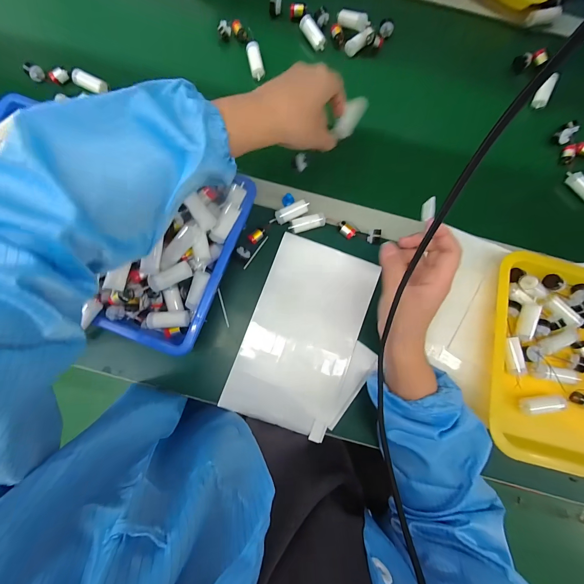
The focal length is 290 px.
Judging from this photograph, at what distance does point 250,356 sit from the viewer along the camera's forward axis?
408 mm

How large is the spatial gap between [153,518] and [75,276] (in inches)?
6.78

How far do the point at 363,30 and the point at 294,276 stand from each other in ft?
1.425

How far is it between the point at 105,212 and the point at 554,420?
0.543m

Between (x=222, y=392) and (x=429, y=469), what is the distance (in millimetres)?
265

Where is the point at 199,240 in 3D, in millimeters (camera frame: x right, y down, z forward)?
(-110, -61, 346)

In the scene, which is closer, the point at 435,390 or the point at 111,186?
the point at 111,186

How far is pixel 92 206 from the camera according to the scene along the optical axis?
0.204m

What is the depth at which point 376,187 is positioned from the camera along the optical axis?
1.853ft

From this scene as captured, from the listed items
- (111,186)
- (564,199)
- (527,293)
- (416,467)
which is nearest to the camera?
(111,186)

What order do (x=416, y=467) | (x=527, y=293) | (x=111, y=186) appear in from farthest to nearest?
(x=527, y=293) → (x=416, y=467) → (x=111, y=186)

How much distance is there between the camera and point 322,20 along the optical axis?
0.500 metres

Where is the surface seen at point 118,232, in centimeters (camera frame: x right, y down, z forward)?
(-13.9, -4.8, 23.3)

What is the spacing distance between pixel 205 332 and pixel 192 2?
793 mm

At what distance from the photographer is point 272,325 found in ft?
1.357

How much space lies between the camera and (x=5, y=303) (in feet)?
0.574

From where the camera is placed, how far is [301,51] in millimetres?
531

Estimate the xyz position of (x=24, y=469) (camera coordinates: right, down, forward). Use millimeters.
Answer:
(-143, 95, 156)

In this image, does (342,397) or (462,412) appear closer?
(462,412)

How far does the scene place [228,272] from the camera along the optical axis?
42.6 centimetres

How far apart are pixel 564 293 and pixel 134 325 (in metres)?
0.592

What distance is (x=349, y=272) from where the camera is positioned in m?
0.417
